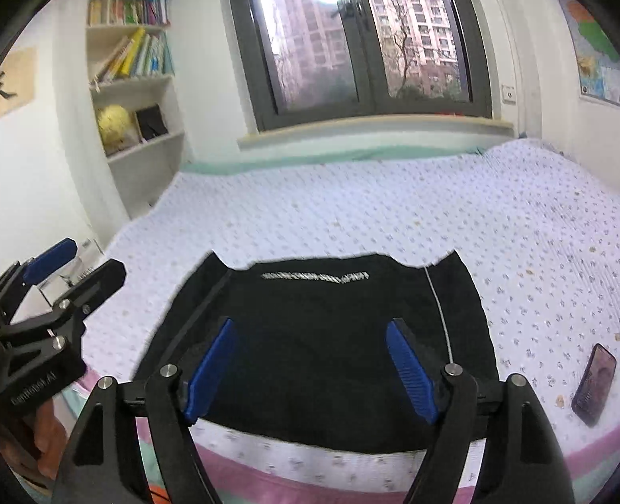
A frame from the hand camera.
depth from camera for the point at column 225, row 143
approx. 121.2 centimeters
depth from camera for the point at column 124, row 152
approx. 94.1 centimeters
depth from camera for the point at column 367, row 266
approx. 42.7 centimeters
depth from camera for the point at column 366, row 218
approx. 69.1 centimeters
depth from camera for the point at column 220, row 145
approx. 122.6 centimeters
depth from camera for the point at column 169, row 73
approx. 103.4 centimeters
